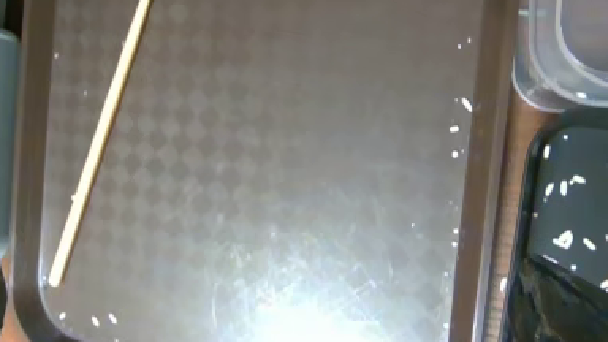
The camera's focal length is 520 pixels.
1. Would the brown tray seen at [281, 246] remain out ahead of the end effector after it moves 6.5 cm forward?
yes
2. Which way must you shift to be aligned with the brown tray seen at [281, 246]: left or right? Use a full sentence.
To grasp the brown tray seen at [281, 246], the jaws have to slide right.
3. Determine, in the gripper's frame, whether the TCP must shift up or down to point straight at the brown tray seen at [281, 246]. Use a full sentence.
In the gripper frame, the vertical direction toward the brown tray seen at [281, 246] is down.
